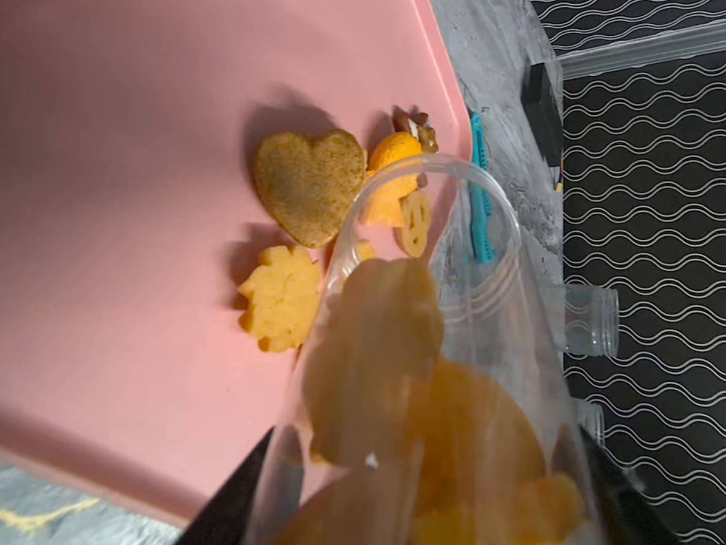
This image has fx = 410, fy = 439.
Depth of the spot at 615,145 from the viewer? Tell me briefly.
It's roughly 706 mm from the lens.

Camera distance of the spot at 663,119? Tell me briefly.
The camera is 655 mm from the spot at 663,119.

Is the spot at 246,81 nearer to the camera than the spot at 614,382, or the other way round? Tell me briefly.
The closer one is the spot at 246,81.

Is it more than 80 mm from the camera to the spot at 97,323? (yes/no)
Yes.

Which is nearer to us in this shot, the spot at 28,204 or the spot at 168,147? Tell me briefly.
The spot at 28,204.

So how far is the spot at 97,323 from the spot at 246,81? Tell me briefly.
I get 102 mm.

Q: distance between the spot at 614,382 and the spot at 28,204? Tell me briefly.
approx 822 mm

